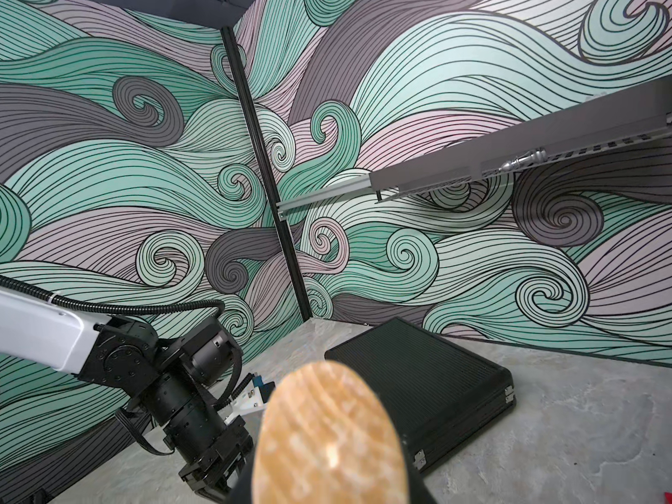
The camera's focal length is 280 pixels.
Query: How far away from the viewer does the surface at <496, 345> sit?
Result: 62.8 cm
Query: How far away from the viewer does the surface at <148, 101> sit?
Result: 73.2 cm
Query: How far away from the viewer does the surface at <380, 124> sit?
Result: 68.8 cm
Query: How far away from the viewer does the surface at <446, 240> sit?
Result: 68.3 cm
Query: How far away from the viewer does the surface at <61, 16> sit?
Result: 60.7 cm
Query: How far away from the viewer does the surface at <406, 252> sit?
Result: 75.9 cm
